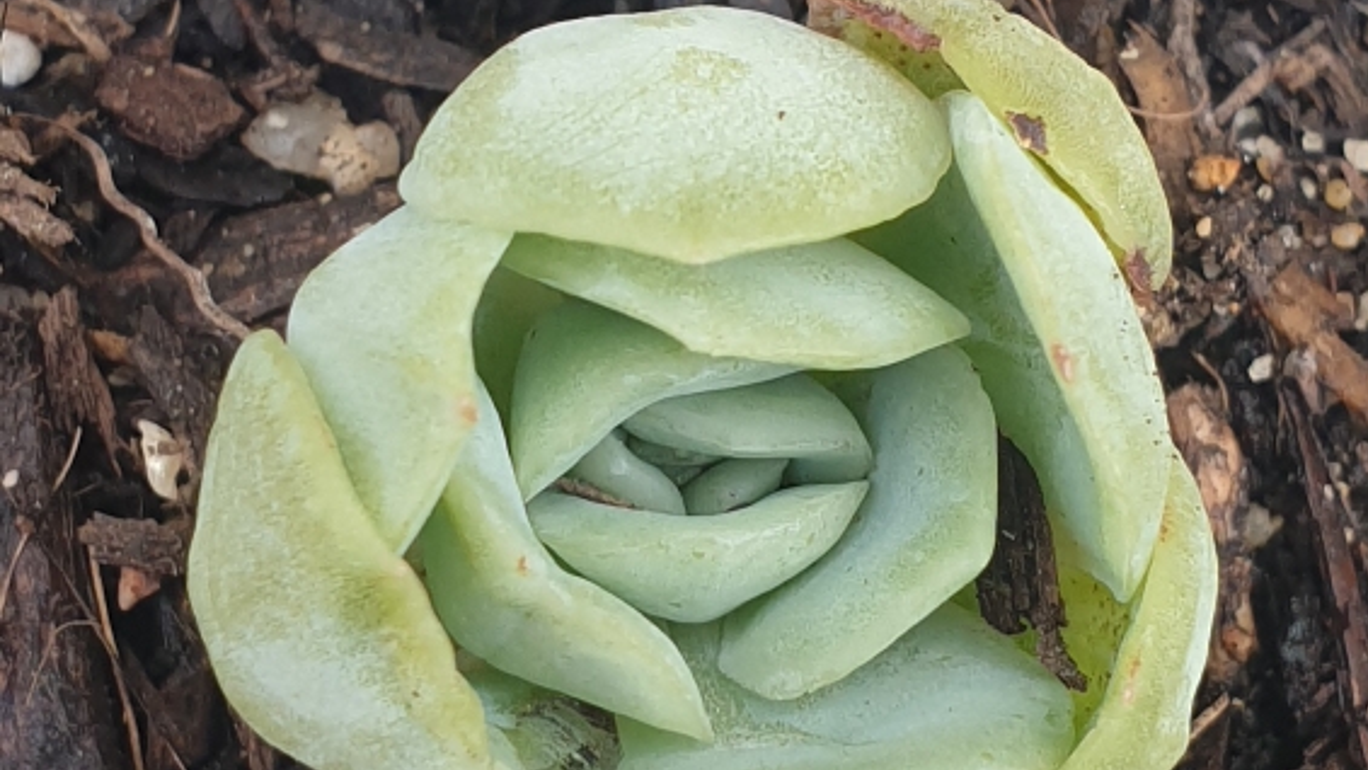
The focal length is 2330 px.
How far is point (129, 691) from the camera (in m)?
0.129
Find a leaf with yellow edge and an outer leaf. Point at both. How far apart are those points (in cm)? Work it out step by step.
Leaf with yellow edge: pixel (325, 608), depth ≈ 10.2 cm
Outer leaf: pixel (676, 136), depth ≈ 10.2 cm
Offset in the image plane ≈ 2.6 cm
Depth offset = 10.2 - 10.2 = 0.0 cm
Total distance = √(offset in the image plane² + depth offset²) = √(2.6² + 0.0²) = 2.6 cm
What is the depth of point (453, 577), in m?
0.106
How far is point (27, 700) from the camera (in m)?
0.125
